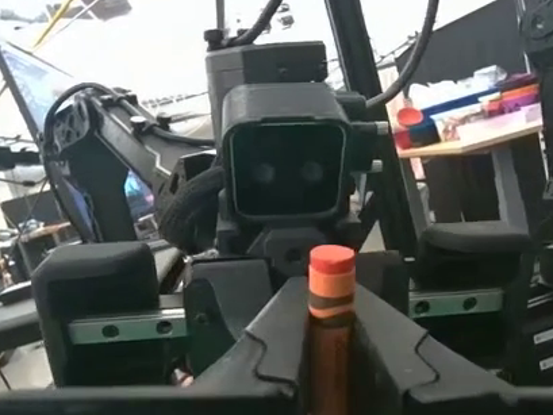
distance from camera to the spot at pixel (487, 10)? Reply in plain English.
Along the camera's viewing axis, the spot at pixel (487, 10) is 2.65 metres out.
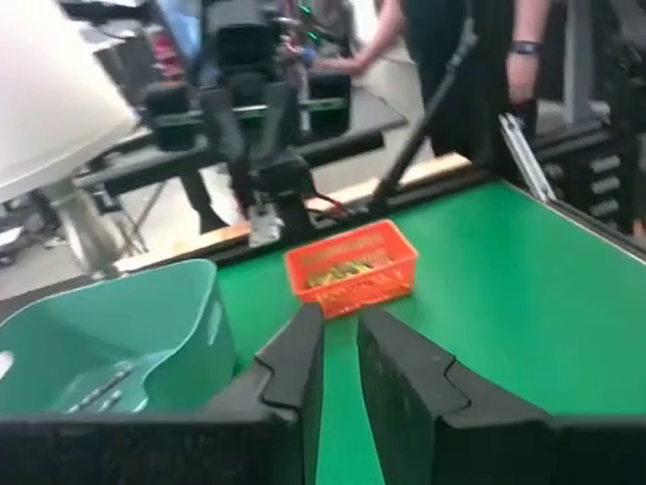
distance from camera to the spot at pixel (27, 216)? Reply in plain English.
Along the camera's viewing axis, the spot at pixel (27, 216) is 3.94 metres out.
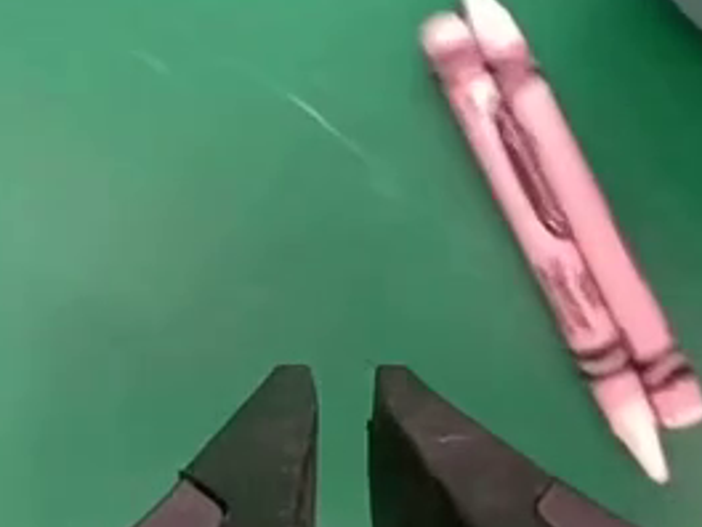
distance from camera to the spot at pixel (604, 310)? Reply in plain English.
Along the camera's viewing axis, the spot at pixel (604, 310) is 0.16 metres out.
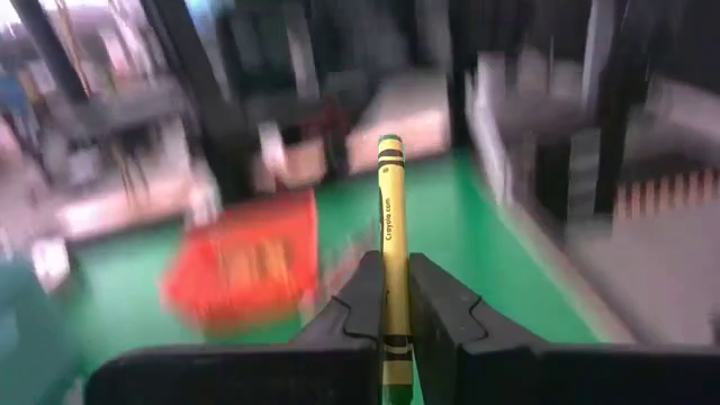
distance from camera to the spot at pixel (585, 339)? Reply in plain English.
Along the camera's viewing axis, the spot at pixel (585, 339) is 0.25 metres out.
